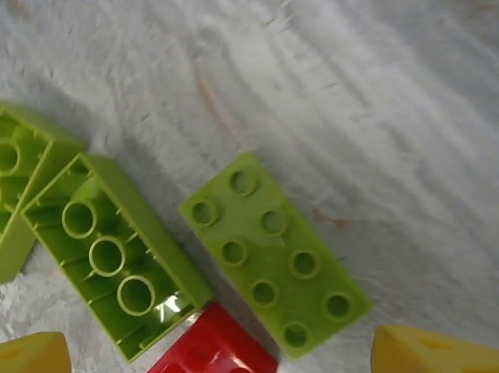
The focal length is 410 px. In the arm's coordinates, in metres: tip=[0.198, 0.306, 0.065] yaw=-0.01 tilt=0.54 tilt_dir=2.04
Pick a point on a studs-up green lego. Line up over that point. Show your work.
Studs-up green lego: at (276, 250)
Going straight down, the gripper lands at: (251, 308)
Offset right in the image: about 0.008 m
Offset up in the image: about 0.018 m
Image right, in the arm's axes = (cos(yaw), sin(yaw)) = (cos(-0.01), sin(-0.01)) = (1.000, -0.010)
Image up, in the arm's axes = (-sin(yaw), cos(yaw)) = (0.010, 1.000)
Move = offset right * image right + offset up * image up = 0.008 * (1.000, -0.010) + 0.018 * (0.010, 1.000) = (0.008, 0.018) m
New position = tip + move = (0.198, 0.306) + (0.008, 0.018) = (0.206, 0.324) m
Length of the move = sqrt(0.008^2 + 0.018^2) = 0.01970 m
Lined up before moving (within 0.02 m)? 0.01970 < 0.02, so yes
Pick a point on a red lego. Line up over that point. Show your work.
Red lego: at (209, 370)
Going straight down, the gripper lands at: (251, 308)
Offset right in the image: about -0.013 m
Offset up in the image: about -0.018 m
Image right, in the arm's axes = (cos(yaw), sin(yaw)) = (cos(-0.01), sin(-0.01)) = (1.000, -0.010)
Image up, in the arm's axes = (-sin(yaw), cos(yaw)) = (0.010, 1.000)
Move = offset right * image right + offset up * image up = -0.013 * (1.000, -0.010) + (-0.018) * (0.010, 1.000) = (-0.013, -0.018) m
New position = tip + move = (0.198, 0.306) + (-0.013, -0.018) = (0.185, 0.288) m
Length of the move = sqrt((-0.013)^2 + (-0.018)^2) = 0.022 m
Lined up before moving (within 0.02 m)? 0.022 >= 0.02, so no
